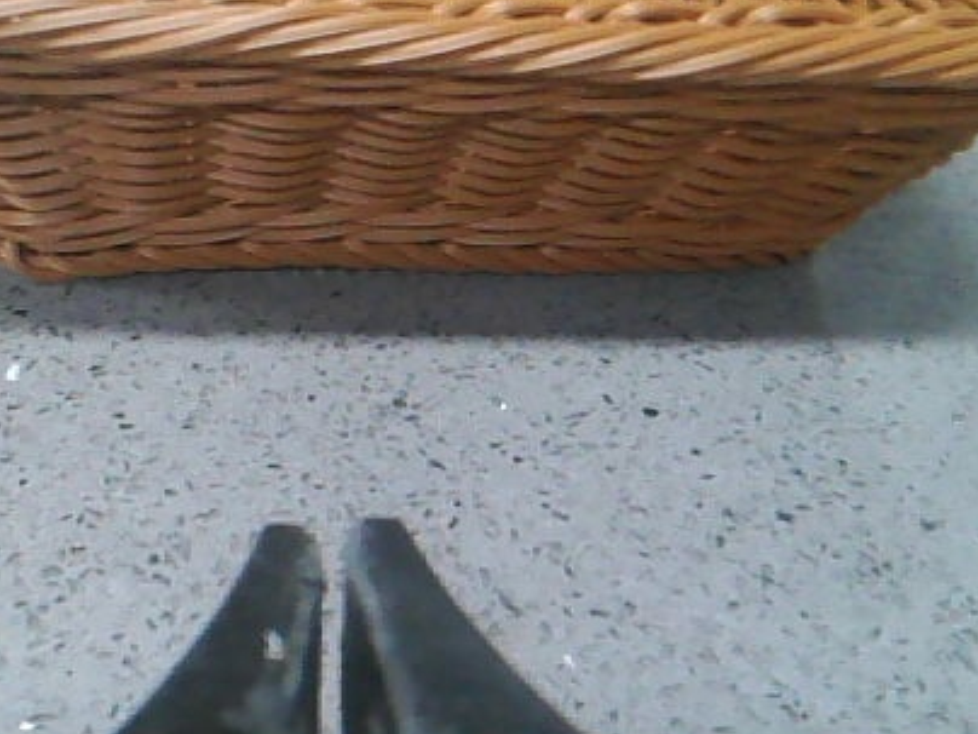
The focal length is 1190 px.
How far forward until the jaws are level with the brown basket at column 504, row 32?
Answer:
3.5 in from the fingertips.
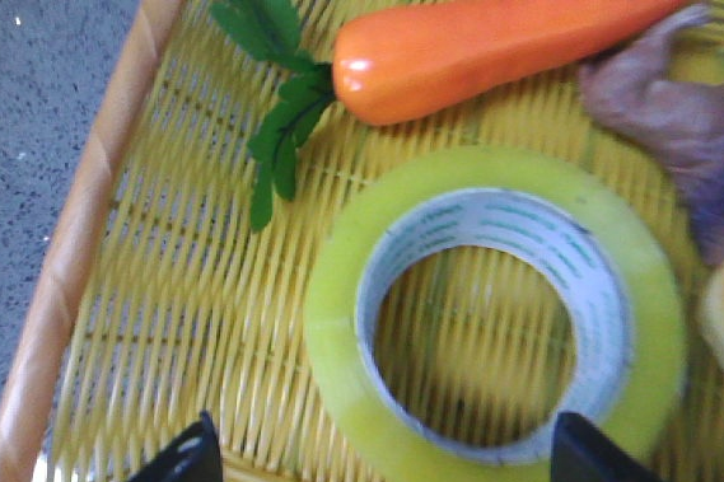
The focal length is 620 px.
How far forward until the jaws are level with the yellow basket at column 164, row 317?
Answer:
4.2 in from the fingertips.
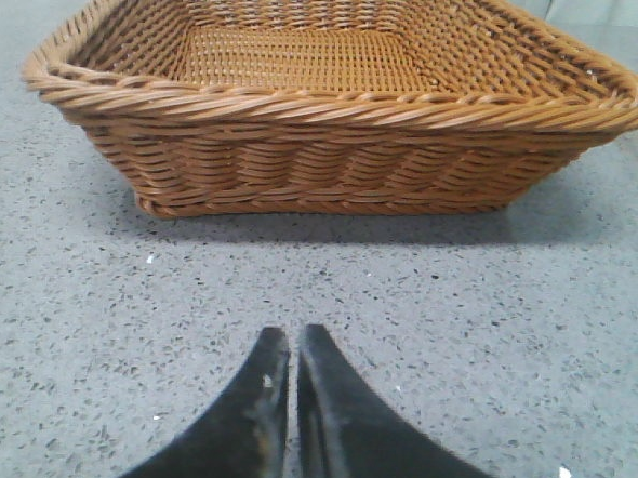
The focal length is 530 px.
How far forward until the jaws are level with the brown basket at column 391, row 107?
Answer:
3.5 in from the fingertips.
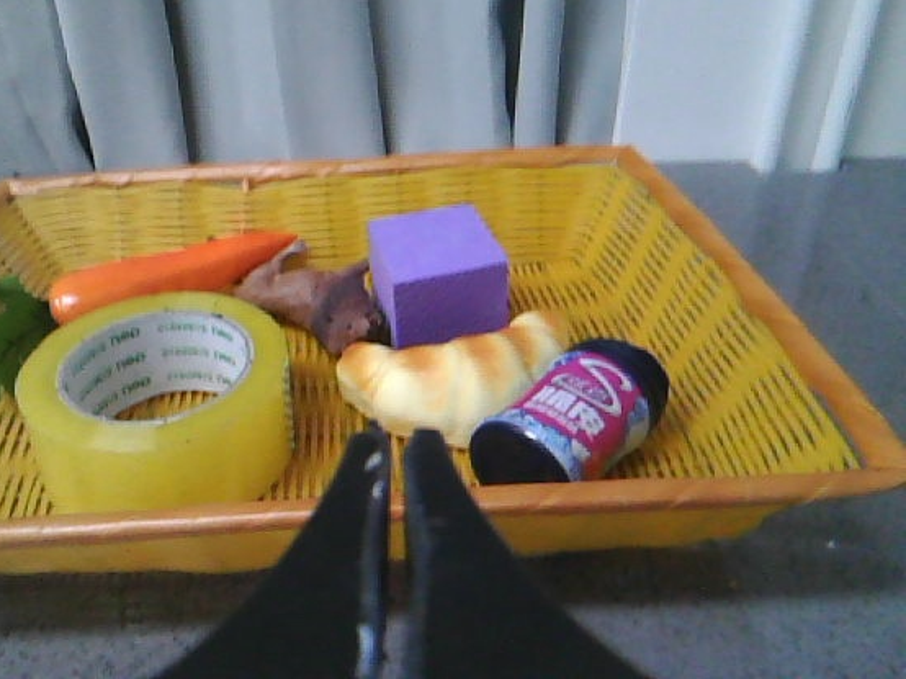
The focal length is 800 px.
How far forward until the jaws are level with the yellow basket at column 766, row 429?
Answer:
6.6 in from the fingertips.
